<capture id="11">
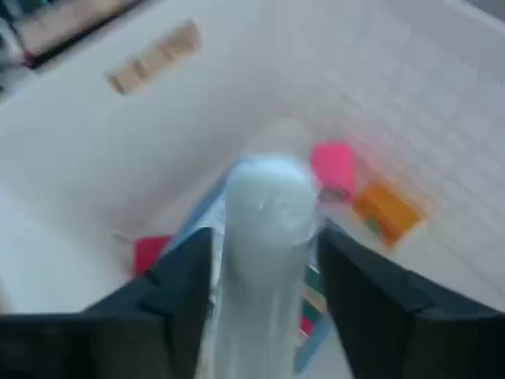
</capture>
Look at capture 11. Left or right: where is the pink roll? Right.
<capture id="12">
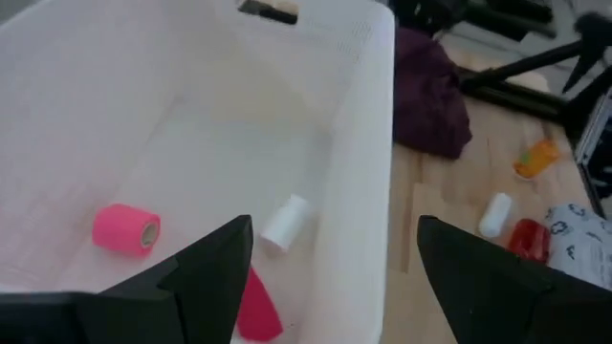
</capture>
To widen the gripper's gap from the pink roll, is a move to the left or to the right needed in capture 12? Right.
